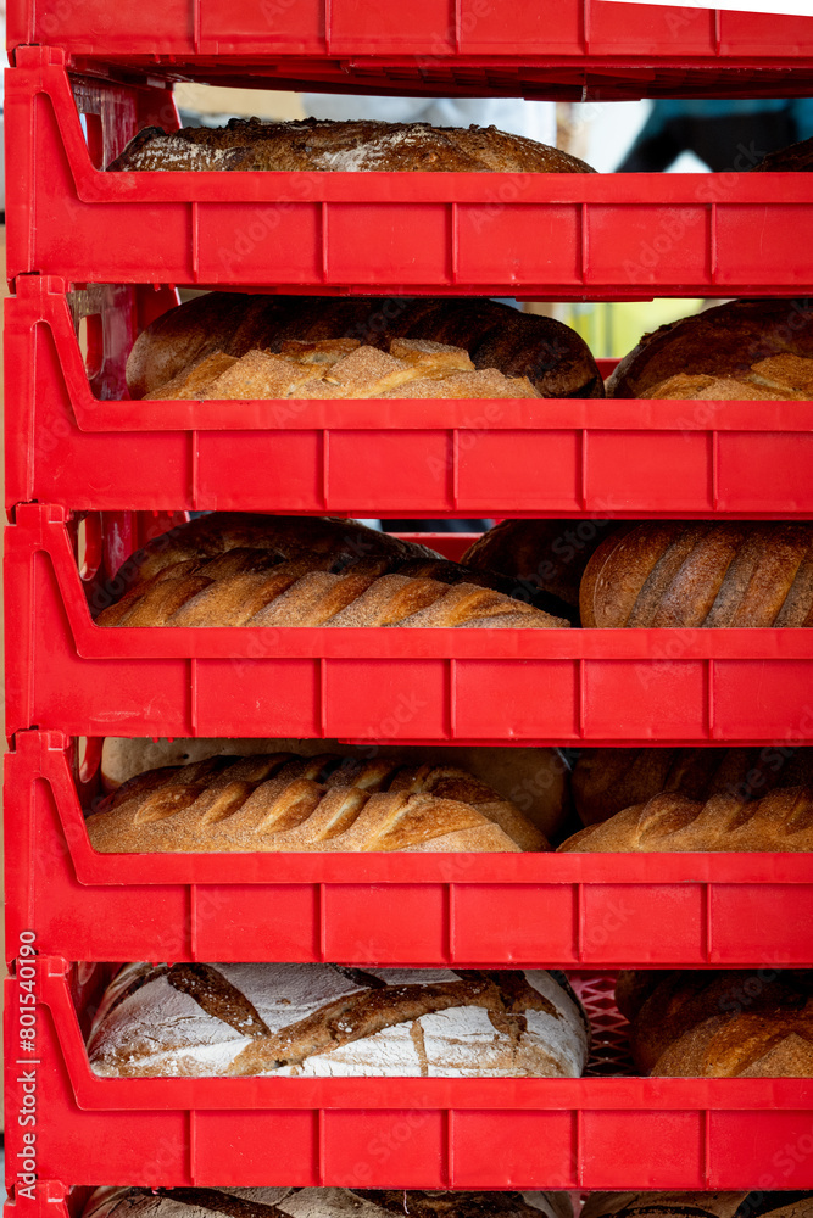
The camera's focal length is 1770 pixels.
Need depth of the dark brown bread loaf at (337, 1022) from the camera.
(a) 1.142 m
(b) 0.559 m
(a) 1.142 m

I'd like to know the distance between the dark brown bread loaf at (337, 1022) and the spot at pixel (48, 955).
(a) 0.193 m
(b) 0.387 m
(a) 0.193 m

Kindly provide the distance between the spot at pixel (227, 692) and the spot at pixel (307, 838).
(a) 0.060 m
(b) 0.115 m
(b) 0.115 m

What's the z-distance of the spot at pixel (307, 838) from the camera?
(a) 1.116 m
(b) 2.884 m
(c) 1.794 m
(a) 1.116 m

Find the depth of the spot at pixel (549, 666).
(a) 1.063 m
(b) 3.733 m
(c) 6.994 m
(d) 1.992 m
(a) 1.063 m

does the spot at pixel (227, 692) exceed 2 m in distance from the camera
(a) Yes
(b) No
(b) No

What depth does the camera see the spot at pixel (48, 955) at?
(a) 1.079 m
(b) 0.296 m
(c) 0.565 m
(a) 1.079 m

